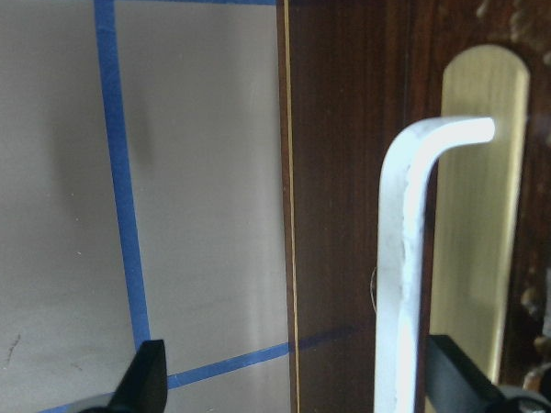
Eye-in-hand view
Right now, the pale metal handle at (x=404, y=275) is 54 millimetres from the gripper tips.
